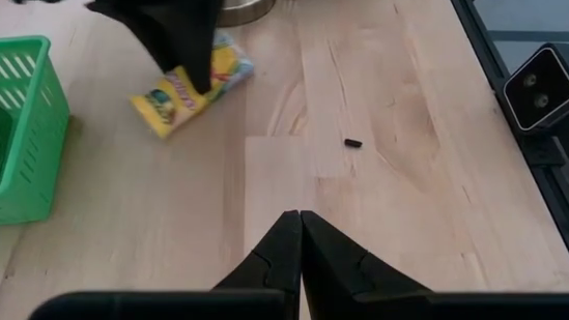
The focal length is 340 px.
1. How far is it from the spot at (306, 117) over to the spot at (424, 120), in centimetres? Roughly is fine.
Approx. 9 cm
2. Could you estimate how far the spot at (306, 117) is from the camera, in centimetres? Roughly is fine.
Approx. 25 cm
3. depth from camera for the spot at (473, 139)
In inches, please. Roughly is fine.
Approx. 10 in
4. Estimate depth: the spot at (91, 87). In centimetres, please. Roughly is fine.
Approx. 26 cm
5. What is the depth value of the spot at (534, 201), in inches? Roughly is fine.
Approx. 9 in
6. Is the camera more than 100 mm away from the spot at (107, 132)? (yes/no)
Yes
